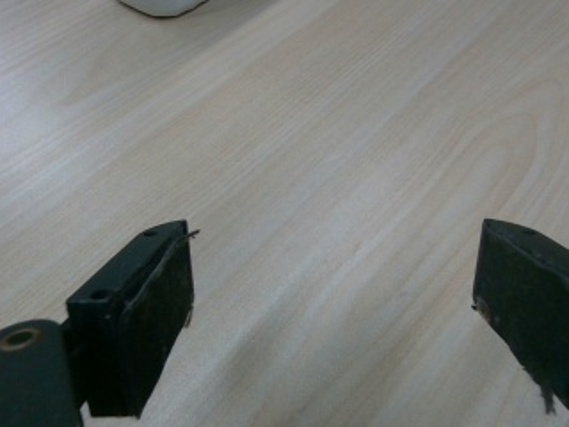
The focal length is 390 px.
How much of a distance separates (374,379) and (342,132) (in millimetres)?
105

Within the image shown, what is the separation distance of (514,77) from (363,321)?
0.481 feet

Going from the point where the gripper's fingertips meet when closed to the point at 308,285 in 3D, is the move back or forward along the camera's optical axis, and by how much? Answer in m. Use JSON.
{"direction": "forward", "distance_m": 0.024}

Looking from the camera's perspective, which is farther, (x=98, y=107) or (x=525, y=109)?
(x=98, y=107)

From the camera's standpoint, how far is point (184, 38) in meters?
0.222

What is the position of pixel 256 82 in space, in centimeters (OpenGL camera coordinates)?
(-1.4, 6.6, -19.6)

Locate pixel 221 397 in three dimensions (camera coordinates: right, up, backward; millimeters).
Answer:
(-19, -57, -121)

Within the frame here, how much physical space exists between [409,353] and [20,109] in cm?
21.3

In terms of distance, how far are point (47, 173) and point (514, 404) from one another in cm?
20.0

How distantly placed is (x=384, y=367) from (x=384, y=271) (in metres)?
0.033

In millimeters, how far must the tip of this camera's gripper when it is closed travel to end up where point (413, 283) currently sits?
41

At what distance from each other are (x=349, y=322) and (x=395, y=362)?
19 mm

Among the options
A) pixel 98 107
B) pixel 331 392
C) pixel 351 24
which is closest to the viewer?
pixel 331 392

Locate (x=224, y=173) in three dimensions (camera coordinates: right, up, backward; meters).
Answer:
(-0.025, 0.017, -0.167)

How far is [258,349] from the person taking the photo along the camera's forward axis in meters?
0.127

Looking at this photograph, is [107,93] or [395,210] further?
[107,93]

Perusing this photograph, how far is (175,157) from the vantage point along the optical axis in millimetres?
174

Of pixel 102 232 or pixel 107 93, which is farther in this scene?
pixel 107 93

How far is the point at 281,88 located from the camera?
19.3 centimetres

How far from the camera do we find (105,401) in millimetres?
69

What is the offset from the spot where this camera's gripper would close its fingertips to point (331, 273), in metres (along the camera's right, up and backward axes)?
(0.002, -0.014, -0.026)

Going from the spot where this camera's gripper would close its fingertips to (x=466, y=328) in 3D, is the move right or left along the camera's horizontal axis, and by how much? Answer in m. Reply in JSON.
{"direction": "right", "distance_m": 0.045}

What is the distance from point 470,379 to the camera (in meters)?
0.116

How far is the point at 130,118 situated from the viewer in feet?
0.622

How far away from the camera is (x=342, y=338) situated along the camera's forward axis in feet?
0.415

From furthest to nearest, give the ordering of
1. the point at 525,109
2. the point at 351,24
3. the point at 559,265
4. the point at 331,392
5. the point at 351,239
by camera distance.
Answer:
the point at 351,24
the point at 525,109
the point at 351,239
the point at 331,392
the point at 559,265

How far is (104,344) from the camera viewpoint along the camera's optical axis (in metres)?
0.066
